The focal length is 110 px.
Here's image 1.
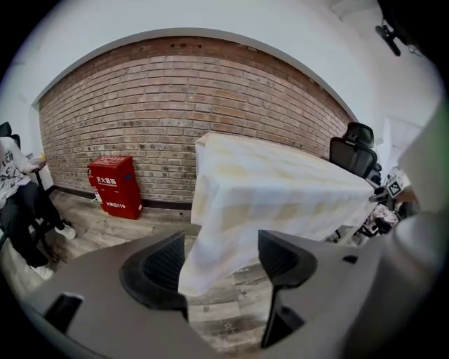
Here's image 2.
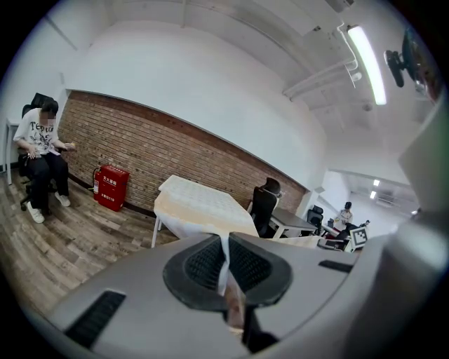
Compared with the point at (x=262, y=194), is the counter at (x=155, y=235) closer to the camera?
yes
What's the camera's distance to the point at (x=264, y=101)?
about 1.395 metres
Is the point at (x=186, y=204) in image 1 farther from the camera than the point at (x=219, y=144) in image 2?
no
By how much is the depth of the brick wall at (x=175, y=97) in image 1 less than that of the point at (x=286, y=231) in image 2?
1.922 metres
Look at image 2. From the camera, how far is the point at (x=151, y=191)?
about 1.342 metres
